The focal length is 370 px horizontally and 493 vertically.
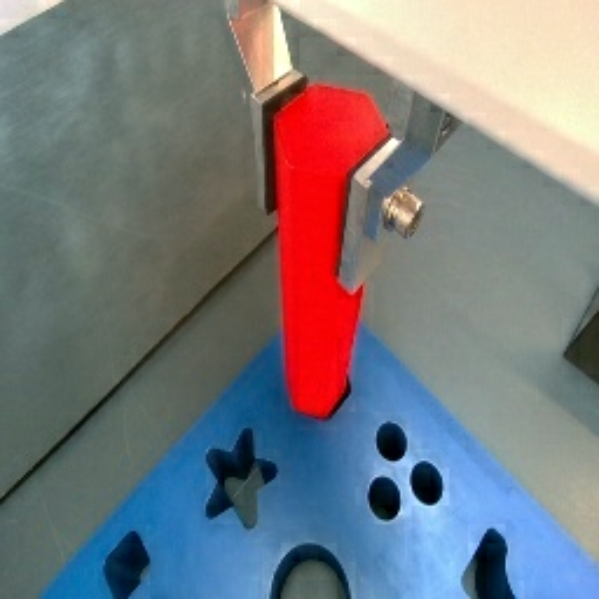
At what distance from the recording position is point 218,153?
0.34 meters

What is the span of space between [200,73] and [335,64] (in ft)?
0.67

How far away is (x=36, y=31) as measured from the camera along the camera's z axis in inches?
10.62

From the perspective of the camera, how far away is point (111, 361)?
0.30 metres

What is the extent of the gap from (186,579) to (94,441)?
5.47 inches

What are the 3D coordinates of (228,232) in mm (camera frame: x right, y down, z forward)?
(-61, -49, 346)

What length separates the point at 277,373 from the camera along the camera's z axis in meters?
0.25

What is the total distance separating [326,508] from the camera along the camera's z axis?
0.21m

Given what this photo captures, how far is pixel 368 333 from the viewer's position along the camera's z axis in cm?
25.9

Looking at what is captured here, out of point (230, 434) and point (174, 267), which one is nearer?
point (230, 434)

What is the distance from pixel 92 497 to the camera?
0.893ft

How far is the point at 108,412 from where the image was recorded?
301 millimetres

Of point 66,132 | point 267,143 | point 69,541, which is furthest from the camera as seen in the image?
point 66,132

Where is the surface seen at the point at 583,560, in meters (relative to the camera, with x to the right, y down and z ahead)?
(0.152, 0.101, 0.190)

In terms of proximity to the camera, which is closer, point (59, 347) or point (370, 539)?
point (370, 539)

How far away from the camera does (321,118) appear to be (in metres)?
0.13

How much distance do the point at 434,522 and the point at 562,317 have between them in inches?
7.95

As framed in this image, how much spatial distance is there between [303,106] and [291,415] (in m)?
0.15

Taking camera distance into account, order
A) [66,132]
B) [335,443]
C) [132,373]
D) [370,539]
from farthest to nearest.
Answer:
1. [132,373]
2. [66,132]
3. [335,443]
4. [370,539]

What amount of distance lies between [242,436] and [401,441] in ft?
0.33

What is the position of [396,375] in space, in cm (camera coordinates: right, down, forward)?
(6.9, 3.7, 24.3)

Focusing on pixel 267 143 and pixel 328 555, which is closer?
pixel 267 143

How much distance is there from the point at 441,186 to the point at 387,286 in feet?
0.40
